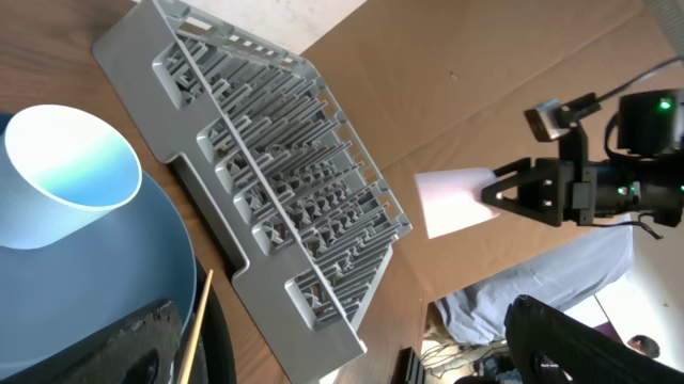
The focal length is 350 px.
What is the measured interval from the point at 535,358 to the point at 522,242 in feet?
3.120

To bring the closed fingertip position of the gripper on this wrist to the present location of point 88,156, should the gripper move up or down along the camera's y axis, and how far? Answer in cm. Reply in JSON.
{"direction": "up", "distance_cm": 6.0}

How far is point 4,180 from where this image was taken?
0.192 m

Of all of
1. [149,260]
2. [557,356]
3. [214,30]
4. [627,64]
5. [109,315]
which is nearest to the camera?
[557,356]

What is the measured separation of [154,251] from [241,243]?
0.318 ft

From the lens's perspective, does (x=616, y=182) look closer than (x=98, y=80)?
Yes

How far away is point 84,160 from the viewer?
9.97 inches

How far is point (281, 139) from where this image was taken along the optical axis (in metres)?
0.647

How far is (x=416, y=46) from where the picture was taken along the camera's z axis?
89.3 centimetres

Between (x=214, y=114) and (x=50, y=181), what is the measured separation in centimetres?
15.7

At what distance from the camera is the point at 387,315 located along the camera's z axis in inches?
28.00

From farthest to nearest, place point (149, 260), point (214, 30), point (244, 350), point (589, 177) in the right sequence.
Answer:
point (214, 30) > point (244, 350) > point (589, 177) > point (149, 260)

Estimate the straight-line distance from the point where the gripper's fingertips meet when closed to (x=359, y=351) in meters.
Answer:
0.306

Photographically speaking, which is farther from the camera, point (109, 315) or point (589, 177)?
point (589, 177)

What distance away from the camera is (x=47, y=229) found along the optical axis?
8.69 inches

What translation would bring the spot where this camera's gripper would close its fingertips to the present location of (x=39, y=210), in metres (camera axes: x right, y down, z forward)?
(-0.180, -0.023, 0.108)

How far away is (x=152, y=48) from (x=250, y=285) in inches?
11.10

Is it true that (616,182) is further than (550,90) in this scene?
No

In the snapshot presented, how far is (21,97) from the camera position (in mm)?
301

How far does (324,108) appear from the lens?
82.9 centimetres

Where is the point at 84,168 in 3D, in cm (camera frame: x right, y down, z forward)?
(-19.3, -1.8, 25.5)

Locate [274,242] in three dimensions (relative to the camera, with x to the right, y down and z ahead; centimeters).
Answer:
(-7.9, 5.7, 39.0)

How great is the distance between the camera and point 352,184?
2.714 feet

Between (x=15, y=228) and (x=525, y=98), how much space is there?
94.7 centimetres

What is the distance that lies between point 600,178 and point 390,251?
20.29 inches

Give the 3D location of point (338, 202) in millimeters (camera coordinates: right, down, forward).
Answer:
(-14, 21, 742)

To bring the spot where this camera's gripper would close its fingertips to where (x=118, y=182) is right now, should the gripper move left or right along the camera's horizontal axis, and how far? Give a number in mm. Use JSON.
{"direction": "left", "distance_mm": 163}
